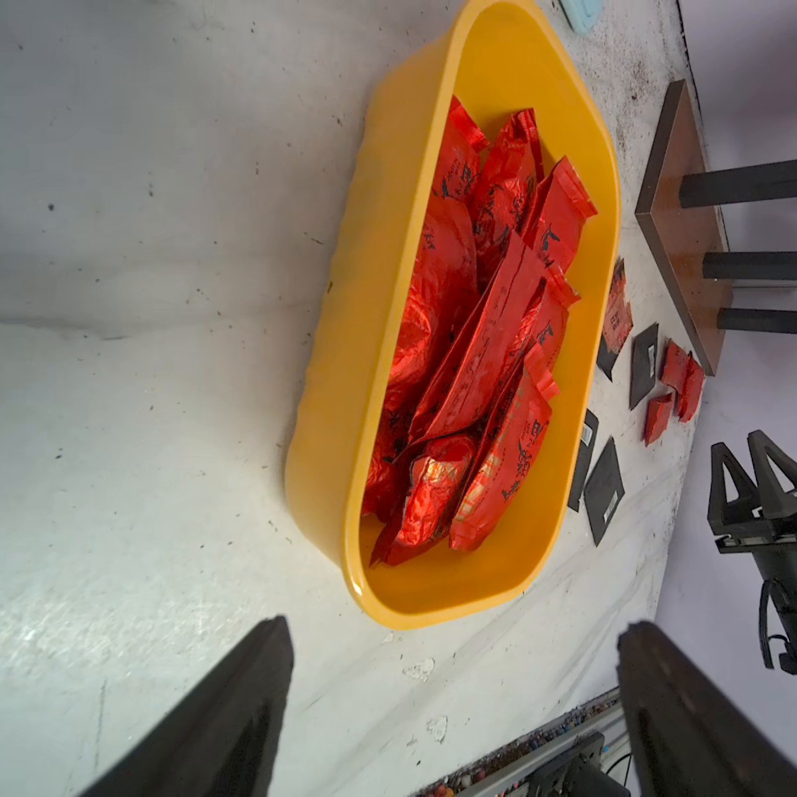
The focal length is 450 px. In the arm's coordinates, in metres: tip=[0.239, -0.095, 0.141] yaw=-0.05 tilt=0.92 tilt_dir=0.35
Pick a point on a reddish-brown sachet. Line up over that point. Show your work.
Reddish-brown sachet: at (465, 139)
Spot straight below the gripper: (211, 498)
Offset right in the image ≈ 0.120 m
Offset up in the image ≈ 0.148 m
Image right, in the arm's axes = (cos(yaw), sin(yaw)) = (cos(-0.05), sin(-0.05)) = (0.999, -0.050)
Image up, in the arm's axes = (-sin(yaw), cos(yaw)) = (0.050, 0.999)
Move = offset right × image right + offset up × image up = 0.120 × (0.999, -0.050) + 0.148 × (0.050, 0.999) = (0.127, 0.142) m
Goal = tip + move = (0.239, -0.095) + (0.127, 0.142) = (0.366, 0.047) m
Length of the move = √(0.127² + 0.142²) = 0.191 m
Lined up before moving (within 0.02 m)? 0.191 ≥ 0.02, so no
